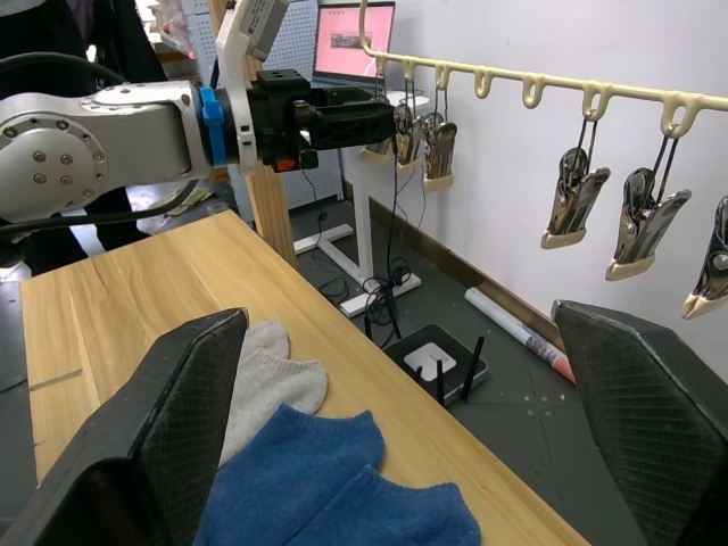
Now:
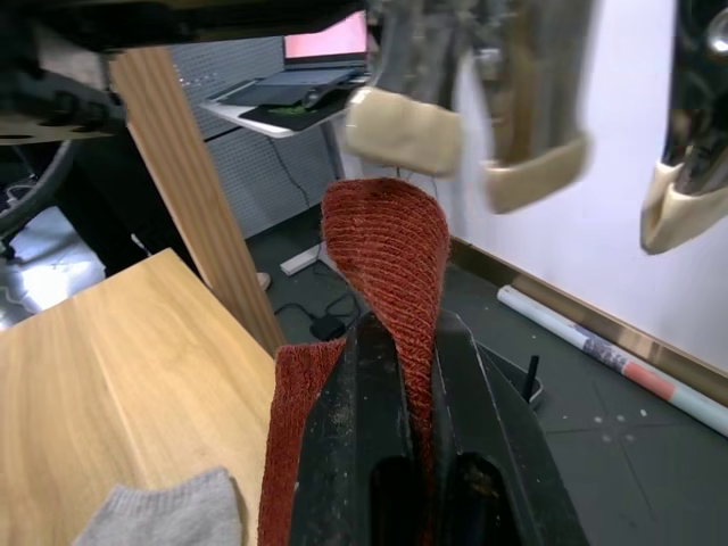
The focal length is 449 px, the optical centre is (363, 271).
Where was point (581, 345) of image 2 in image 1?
[525, 341]
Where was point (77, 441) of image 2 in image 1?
[189, 307]
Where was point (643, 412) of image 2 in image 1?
[562, 396]
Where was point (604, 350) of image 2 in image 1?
[541, 347]
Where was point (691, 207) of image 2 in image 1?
moved
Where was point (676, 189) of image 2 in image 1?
moved
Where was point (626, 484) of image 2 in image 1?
[537, 445]
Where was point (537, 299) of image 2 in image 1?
[496, 301]
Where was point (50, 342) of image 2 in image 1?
[157, 257]
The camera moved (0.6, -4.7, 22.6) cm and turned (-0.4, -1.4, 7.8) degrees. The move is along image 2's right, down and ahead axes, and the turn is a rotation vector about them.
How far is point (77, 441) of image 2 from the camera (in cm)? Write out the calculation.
Same point in image 1: (189, 307)
Lens distortion: small
Without the rotation = (189, 307) rotated by (0.4, 1.4, -7.8) degrees = (208, 326)
Parallax in x = 208 - 77 = 131 px
Pixels from centre = 208 - 363 = -155 px
Depth = (focal length * move right - pixels from centre * move ahead) / parallax = (449 * 0.6 - (-155) * 22.6) / 131 = (269.4 - (-3503)) / 131 = 3772.4 / 131 = 28.8 cm
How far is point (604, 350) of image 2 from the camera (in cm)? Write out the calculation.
Same point in image 1: (541, 347)
Lens distortion: small
Without the rotation = (541, 347) rotated by (0.4, 1.4, -7.8) degrees = (562, 319)
Parallax in x = 562 - 604 = -42 px
Pixels from centre = 562 - 363 = 199 px
Depth = (focal length * move right - pixels from centre * move ahead) / parallax = (449 * 0.6 - 199 * 22.6) / (-42) = (269.4 - 4497.4) / (-42) = -4228 / (-42) = 100.7 cm
